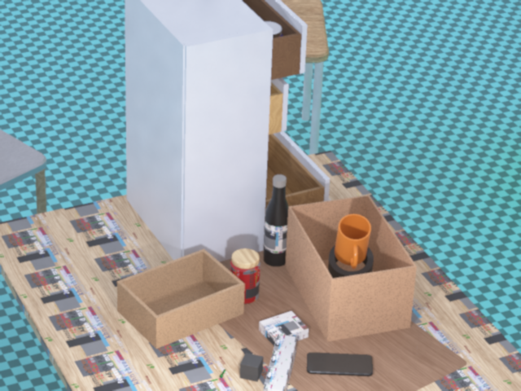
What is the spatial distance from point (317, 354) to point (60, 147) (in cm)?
208.0

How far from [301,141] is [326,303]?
1.968 metres

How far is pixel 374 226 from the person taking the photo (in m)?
3.915

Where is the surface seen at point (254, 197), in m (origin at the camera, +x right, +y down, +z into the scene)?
(-0.014, 0.005, 3.929)

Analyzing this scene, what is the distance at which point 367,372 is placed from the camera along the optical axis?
11.934ft

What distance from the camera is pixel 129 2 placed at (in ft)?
12.679

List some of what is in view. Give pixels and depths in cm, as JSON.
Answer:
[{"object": "bin", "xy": [180, 298], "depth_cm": 384.8}, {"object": "mug", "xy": [352, 239], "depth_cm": 374.5}]

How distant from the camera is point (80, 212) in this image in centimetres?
413.9

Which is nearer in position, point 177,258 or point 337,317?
point 337,317

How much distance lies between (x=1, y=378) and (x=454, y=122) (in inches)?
78.48

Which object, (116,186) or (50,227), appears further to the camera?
(116,186)

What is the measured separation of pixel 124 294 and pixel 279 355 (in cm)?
39.0

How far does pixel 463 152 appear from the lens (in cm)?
559.9

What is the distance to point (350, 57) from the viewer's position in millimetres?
6136

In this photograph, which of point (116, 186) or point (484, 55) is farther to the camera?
point (484, 55)

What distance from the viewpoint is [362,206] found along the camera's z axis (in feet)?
12.942

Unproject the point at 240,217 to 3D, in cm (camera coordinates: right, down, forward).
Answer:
(-4.7, 5.1, 394.0)

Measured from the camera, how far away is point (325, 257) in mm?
3994
